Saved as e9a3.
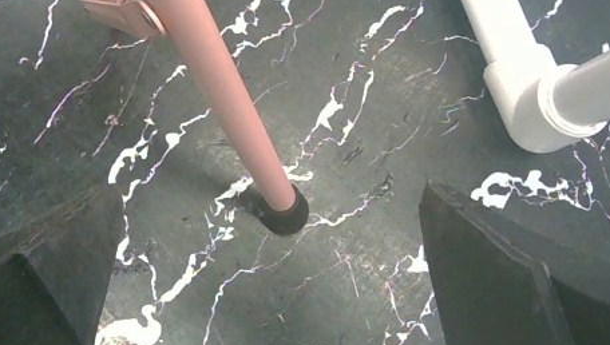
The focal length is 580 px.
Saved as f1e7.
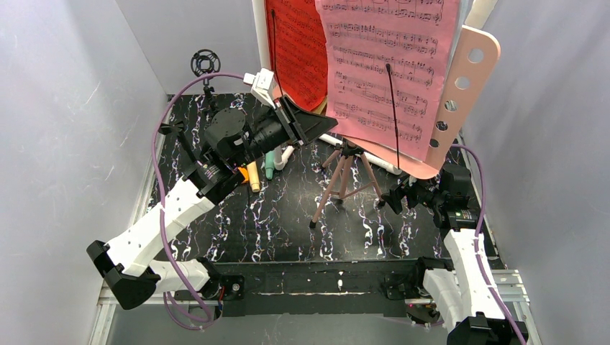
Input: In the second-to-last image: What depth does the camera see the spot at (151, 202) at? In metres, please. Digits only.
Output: 0.281
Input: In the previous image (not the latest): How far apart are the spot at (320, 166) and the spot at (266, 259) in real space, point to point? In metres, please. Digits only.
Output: 0.053
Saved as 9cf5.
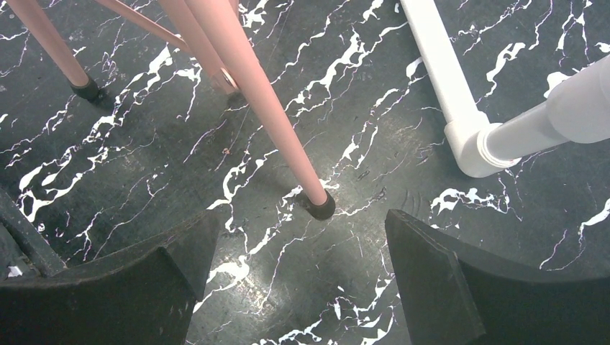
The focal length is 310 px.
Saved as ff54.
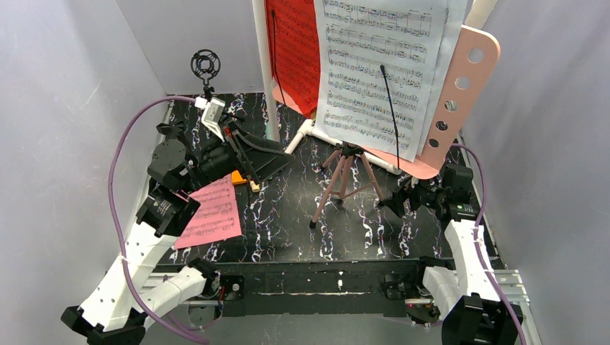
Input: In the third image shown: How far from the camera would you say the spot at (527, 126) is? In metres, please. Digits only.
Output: 0.178
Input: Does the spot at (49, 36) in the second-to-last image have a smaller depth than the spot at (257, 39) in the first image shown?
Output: yes
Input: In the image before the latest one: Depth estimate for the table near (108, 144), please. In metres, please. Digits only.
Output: 0.282
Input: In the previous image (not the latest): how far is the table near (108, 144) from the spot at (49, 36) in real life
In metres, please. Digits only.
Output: 0.099
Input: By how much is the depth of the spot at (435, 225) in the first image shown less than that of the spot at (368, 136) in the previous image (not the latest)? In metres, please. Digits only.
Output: 0.137
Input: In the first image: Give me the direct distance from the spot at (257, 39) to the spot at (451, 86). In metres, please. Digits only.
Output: 0.105
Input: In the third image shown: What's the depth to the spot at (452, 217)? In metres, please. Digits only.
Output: 0.259
